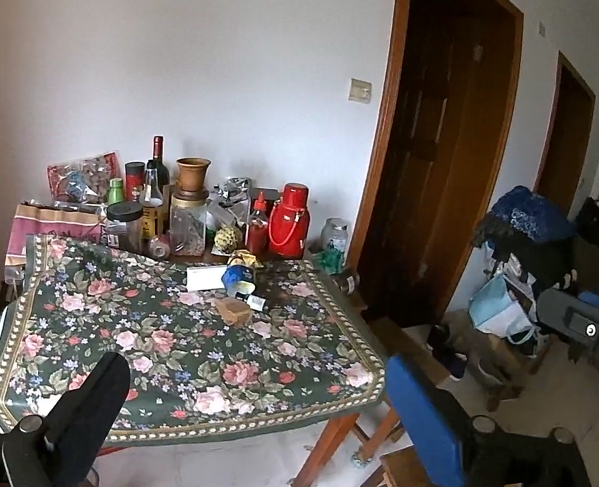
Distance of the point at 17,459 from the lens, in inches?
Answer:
1.6
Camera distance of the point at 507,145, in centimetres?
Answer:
144.2
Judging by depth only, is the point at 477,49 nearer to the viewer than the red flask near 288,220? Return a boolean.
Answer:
False
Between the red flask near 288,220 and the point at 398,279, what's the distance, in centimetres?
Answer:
154.1
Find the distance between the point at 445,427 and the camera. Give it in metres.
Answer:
0.071
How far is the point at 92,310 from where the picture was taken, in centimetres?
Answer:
53.1
